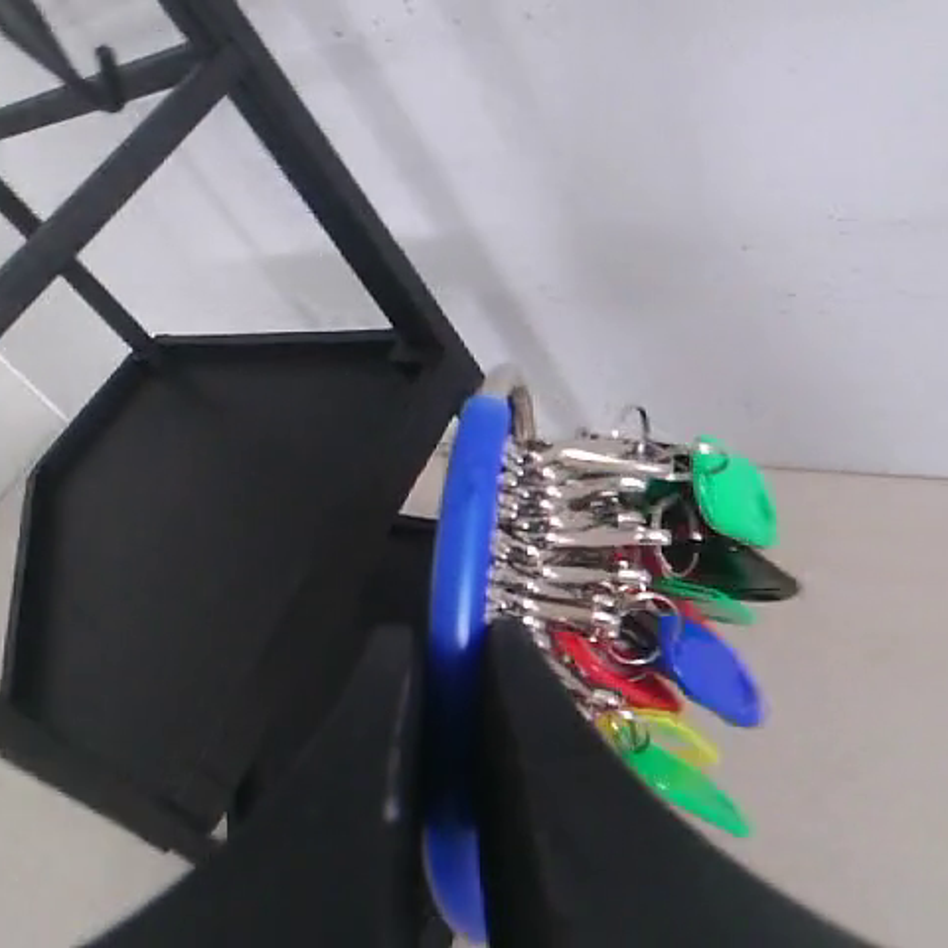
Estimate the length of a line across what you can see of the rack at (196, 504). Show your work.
Actual size ≈ 25.2 cm
Opposite edges: (148, 58), (148, 840)
Size in pixels = 840 - 58 = 782 px
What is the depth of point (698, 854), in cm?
6.9
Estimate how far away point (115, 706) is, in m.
0.366
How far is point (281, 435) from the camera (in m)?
0.441
